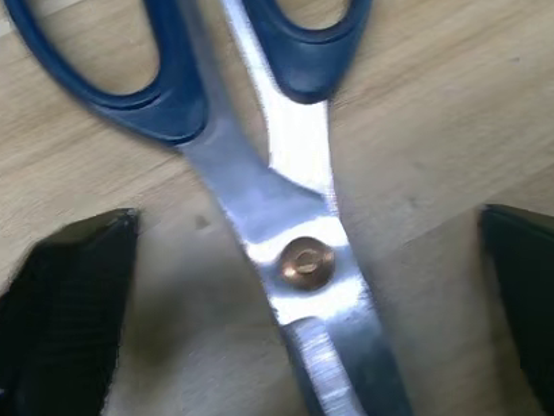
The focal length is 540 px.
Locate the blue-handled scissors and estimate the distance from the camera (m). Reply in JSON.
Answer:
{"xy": [242, 79], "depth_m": 0.111}

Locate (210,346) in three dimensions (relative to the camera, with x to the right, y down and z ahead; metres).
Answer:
(-0.013, 0.026, 0.102)

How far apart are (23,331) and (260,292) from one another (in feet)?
0.16

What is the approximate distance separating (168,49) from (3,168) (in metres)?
0.04

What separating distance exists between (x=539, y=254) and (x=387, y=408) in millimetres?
38

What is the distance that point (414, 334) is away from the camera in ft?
0.34

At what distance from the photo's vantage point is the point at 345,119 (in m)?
0.11

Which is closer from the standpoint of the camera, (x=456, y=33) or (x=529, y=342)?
(x=529, y=342)

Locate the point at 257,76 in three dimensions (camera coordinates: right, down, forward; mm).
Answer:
(-4, -27, 109)

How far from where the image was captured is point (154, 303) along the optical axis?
0.10m

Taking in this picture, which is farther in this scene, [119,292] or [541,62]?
[541,62]

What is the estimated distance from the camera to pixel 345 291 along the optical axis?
3.93 inches

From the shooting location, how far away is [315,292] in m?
0.10

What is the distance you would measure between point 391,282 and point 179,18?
0.07 meters

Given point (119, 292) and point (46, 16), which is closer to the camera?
point (119, 292)

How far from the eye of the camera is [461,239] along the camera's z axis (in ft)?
0.35

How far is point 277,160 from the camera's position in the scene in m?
0.11

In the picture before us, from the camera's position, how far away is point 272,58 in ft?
0.35
